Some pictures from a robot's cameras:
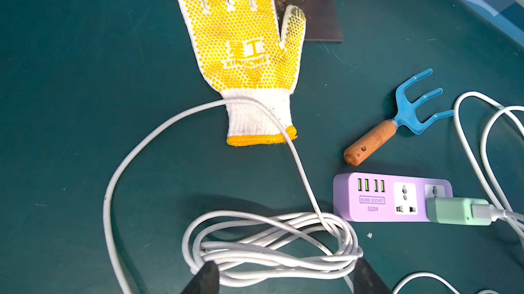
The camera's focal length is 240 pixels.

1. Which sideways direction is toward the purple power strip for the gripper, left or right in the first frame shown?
right
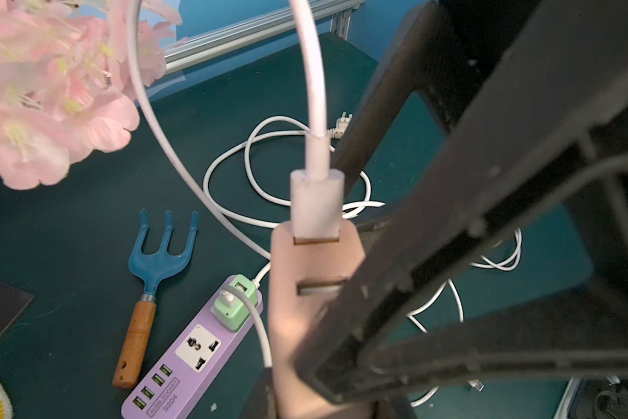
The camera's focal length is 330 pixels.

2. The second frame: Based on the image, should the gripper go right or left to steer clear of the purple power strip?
right
